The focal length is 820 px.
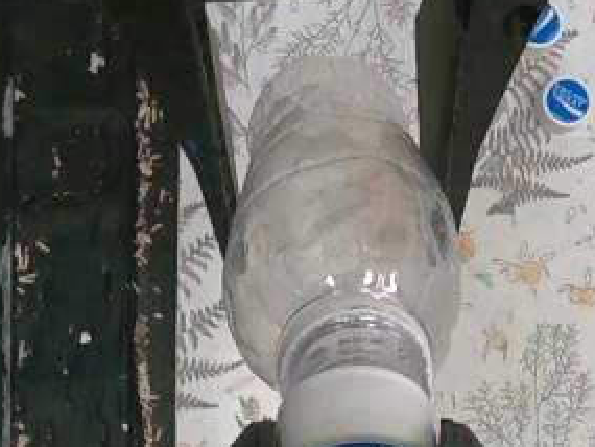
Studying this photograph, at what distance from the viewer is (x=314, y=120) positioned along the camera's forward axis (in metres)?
0.205

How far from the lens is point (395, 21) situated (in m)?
0.477

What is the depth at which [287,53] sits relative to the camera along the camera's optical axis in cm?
47.2

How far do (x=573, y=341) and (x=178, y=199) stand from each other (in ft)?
0.769

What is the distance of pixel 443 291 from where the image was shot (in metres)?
0.180

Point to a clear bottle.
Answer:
[341,251]

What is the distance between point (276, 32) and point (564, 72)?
0.166 meters

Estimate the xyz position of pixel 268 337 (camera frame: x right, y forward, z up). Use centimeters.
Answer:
(-0.6, 17.6, -2.5)

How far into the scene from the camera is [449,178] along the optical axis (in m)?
0.219

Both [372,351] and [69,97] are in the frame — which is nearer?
[372,351]

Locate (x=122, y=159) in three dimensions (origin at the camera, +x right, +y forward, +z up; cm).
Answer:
(-9.5, 46.7, 3.3)

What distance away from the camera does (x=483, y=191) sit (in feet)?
1.517

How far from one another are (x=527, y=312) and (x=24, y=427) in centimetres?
28.1

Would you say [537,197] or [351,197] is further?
[537,197]

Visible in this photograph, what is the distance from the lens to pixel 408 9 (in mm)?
478

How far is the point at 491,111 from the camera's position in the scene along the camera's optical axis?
0.208 meters

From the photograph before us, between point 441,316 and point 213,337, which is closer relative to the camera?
point 441,316

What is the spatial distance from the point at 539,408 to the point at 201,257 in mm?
205
